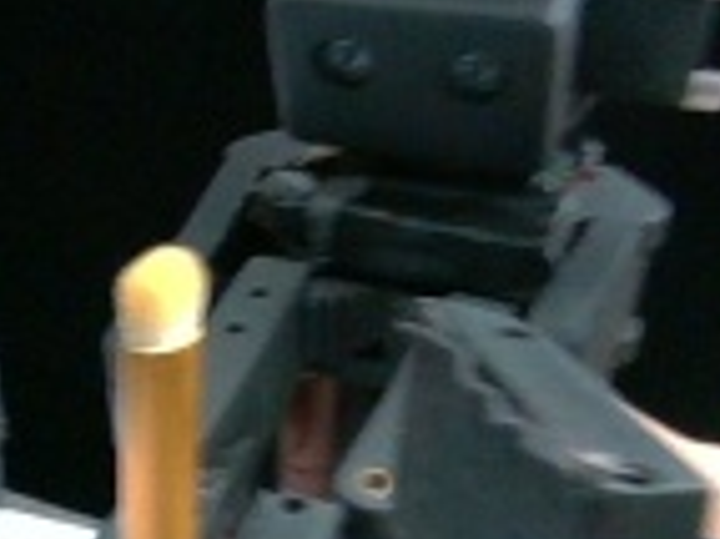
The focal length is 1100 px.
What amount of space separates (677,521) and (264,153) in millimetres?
138

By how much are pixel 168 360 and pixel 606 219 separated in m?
0.104

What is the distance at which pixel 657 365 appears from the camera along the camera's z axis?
1.169 m

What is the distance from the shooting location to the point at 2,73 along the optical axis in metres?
1.117

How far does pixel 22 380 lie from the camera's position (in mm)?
1206

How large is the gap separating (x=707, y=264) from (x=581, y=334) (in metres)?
1.020

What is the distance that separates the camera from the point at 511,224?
6.92 inches

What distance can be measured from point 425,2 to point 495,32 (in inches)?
0.42

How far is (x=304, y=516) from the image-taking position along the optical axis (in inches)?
5.04

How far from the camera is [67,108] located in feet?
3.674

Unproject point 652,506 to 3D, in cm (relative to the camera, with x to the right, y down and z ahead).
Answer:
(1.8, 1.6, 7.6)

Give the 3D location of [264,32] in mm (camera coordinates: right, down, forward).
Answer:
(-97, -228, 1088)

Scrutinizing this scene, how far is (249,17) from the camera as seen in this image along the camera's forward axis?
1088mm

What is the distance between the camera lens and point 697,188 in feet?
3.677

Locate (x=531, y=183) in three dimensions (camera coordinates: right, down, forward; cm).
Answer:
(2.5, -1.3, 18.3)

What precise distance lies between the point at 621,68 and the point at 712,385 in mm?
1050

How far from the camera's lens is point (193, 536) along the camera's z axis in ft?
0.357
